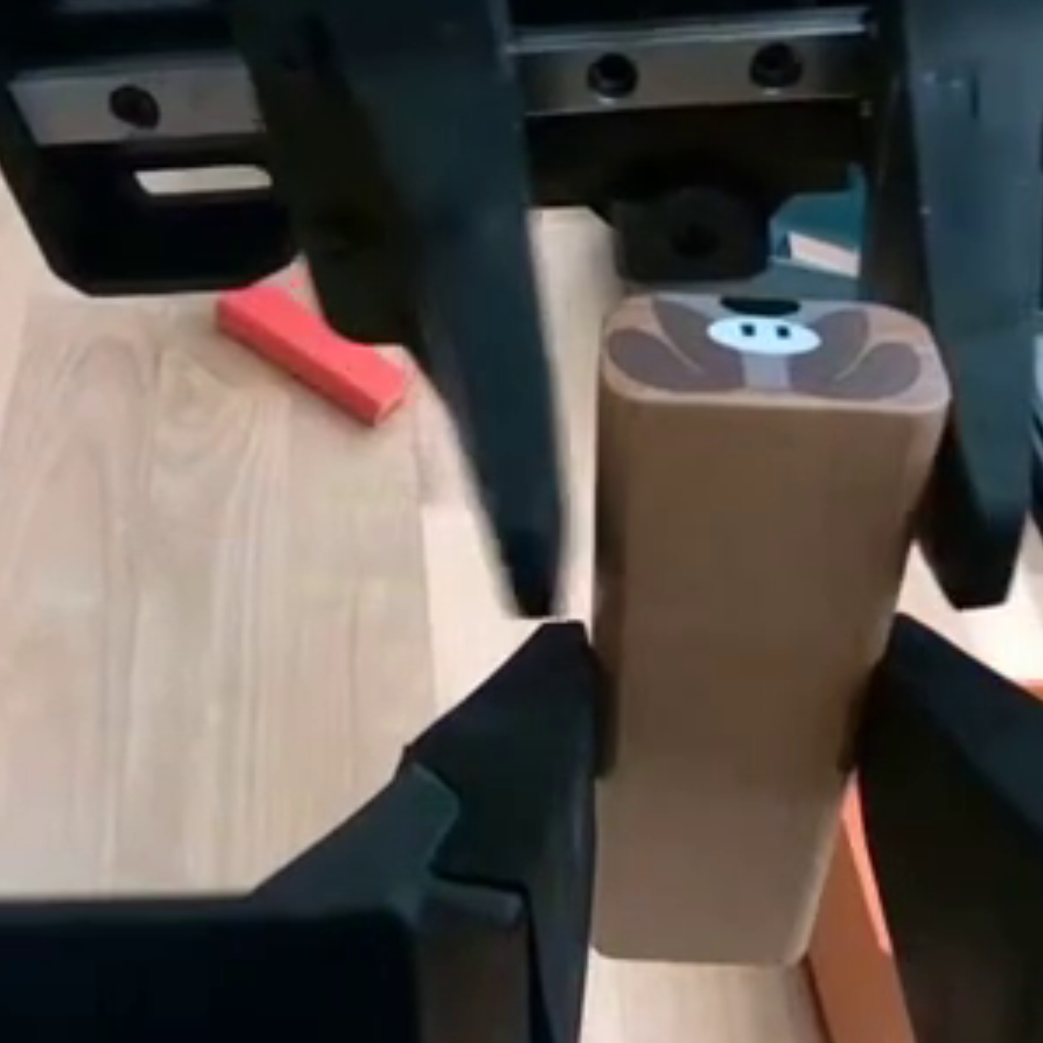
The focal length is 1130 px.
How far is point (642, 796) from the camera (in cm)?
10.4
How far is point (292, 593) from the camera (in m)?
0.374
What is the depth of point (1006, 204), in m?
0.111
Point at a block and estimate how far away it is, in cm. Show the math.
Location: (757, 610)
Opposite edges: (593, 626), (887, 634)
Size in the image = √((887 − 593)² + (634 − 626)²) = 294 px
Physical size ≈ 2.4 cm
Depth = focal length × physical size / size in the image = 1130 × 2.4 / 294 = 9.2 cm
